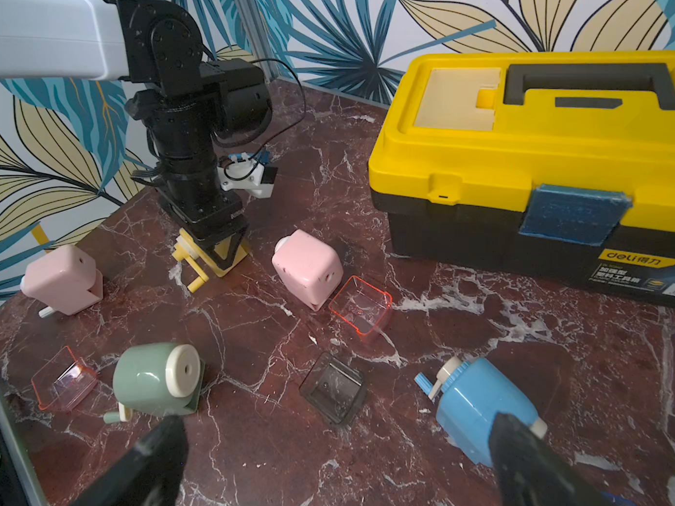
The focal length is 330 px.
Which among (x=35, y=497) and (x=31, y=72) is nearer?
(x=31, y=72)

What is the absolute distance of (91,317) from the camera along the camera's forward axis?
0.48 metres

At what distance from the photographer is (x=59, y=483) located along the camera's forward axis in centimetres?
36.7

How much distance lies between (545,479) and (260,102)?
14.70 inches

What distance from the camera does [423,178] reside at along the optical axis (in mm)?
300

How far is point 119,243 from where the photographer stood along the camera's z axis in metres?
0.56

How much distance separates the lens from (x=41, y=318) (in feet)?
1.64

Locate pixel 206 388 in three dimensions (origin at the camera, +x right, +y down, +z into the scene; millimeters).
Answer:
(-156, 150, 394)

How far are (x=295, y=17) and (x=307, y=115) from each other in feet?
0.62

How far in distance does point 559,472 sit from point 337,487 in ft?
0.98

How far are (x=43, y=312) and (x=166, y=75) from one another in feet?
1.39

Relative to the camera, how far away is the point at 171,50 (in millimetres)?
272

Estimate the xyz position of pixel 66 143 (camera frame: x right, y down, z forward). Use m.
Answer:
(-0.473, -0.180, 0.565)

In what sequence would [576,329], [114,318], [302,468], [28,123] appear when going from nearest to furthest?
[302,468], [576,329], [114,318], [28,123]

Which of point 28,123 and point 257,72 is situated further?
point 28,123

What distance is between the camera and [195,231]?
14.65 inches

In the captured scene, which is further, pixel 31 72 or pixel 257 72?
pixel 257 72

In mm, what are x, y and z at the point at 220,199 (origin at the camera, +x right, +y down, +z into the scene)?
(-139, -60, 389)

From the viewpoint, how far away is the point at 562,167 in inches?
10.13

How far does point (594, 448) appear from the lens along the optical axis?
11.73 inches

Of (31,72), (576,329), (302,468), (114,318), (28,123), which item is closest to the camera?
(31,72)

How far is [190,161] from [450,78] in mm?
283

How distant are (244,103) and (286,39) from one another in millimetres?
466
